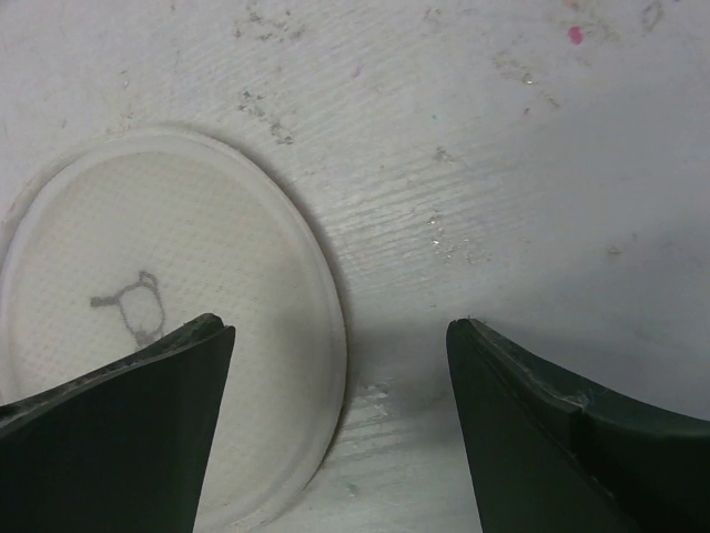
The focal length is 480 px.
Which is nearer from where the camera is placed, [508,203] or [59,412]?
[59,412]

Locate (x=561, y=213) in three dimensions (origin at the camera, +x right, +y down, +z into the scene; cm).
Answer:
(6.3, -1.6, 14.8)

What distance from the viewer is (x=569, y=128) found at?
0.147 metres

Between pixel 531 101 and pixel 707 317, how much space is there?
0.081m

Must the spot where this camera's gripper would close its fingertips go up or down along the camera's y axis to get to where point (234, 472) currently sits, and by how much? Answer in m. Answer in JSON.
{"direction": "down", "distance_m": 0.062}

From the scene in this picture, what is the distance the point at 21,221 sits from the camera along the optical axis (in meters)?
0.216

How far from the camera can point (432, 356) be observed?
0.531 feet

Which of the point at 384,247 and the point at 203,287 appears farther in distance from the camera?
the point at 203,287

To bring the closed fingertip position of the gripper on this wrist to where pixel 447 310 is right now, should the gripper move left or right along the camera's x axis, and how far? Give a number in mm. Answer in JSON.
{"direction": "right", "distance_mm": 36}

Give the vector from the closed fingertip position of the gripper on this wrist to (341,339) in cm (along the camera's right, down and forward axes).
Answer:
(0.1, 0.8, 2.1)

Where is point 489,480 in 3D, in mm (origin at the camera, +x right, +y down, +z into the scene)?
(31, 50, 112)

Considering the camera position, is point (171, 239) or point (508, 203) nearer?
point (508, 203)

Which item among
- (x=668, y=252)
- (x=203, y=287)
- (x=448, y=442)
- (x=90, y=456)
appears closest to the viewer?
(x=90, y=456)

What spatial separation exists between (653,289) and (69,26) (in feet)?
0.811

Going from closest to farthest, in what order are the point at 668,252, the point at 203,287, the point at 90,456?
the point at 90,456
the point at 668,252
the point at 203,287

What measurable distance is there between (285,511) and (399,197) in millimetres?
125

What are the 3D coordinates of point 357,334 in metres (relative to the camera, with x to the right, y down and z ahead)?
(0.001, 0.024, 0.170)

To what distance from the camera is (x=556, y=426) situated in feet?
0.251

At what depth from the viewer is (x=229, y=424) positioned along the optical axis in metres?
0.187

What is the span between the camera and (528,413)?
88 mm

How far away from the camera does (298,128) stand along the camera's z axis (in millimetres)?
174

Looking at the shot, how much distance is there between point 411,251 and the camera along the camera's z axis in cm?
16.3

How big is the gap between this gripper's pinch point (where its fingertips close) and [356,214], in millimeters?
41

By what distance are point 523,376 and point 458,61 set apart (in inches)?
4.23

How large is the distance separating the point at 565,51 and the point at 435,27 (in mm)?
41

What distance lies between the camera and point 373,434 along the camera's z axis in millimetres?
169

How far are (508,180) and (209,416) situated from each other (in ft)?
0.370
